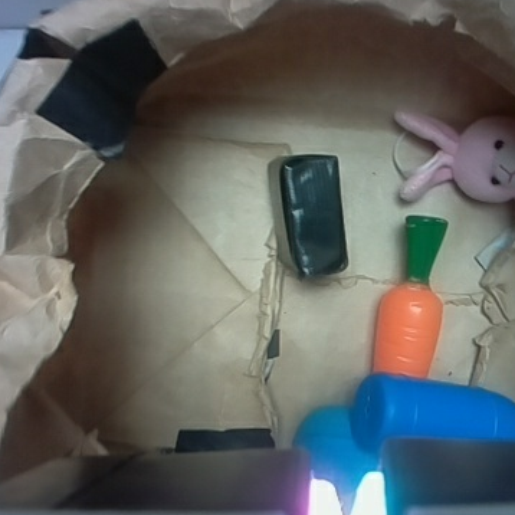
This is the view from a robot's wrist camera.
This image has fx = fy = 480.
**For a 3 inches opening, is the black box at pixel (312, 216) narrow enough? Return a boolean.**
true

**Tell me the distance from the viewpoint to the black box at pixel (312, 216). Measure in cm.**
Estimated at 20.9 centimetres.

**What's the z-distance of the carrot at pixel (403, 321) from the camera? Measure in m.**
0.223 metres from the camera.

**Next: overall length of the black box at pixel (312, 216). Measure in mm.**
I'd say 54 millimetres.

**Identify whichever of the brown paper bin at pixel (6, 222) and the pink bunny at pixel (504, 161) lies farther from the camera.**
Probably the pink bunny.

